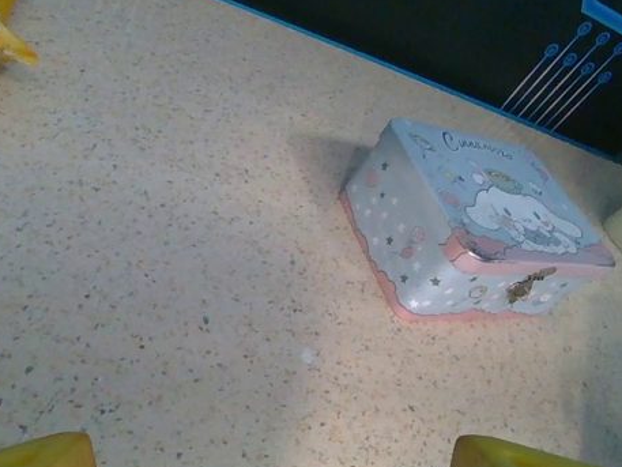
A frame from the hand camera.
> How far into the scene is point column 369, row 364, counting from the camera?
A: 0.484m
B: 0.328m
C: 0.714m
B
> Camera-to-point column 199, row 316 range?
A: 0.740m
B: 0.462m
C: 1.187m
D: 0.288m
D
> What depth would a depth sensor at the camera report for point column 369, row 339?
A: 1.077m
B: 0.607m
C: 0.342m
C
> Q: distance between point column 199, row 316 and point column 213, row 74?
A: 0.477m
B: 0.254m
B
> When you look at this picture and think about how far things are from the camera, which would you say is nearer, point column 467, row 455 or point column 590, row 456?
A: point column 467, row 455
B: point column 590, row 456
A
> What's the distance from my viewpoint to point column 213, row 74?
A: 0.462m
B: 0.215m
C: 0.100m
A
